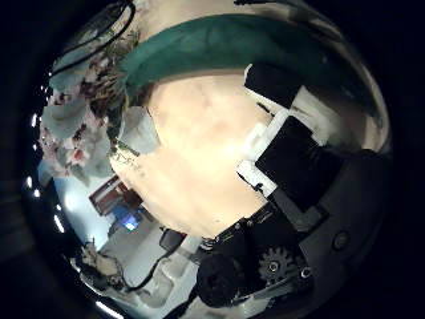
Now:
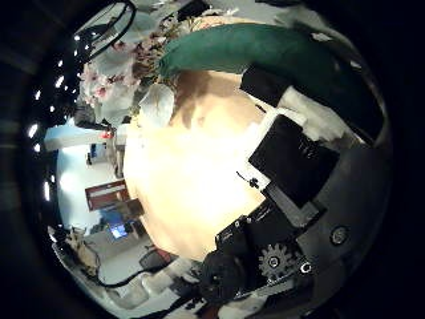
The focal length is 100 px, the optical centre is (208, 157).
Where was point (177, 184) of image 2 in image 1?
[152, 164]
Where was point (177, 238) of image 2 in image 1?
[178, 219]
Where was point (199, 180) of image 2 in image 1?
[171, 153]
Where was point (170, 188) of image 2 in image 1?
[148, 170]
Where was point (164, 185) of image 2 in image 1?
[142, 169]
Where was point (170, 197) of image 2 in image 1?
[153, 180]
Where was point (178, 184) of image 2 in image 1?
[153, 163]
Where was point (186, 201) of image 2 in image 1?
[169, 182]
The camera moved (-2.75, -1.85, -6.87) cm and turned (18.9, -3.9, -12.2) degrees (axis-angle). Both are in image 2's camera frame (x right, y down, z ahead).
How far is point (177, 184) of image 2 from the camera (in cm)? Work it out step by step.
In image 1: (152, 164)
Lens distortion: too large to triangulate
Estimated depth ≈ 25.7 cm
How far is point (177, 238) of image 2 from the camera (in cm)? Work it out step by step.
In image 1: (178, 219)
Lens distortion: too large to triangulate
Estimated depth ≈ 32.1 cm
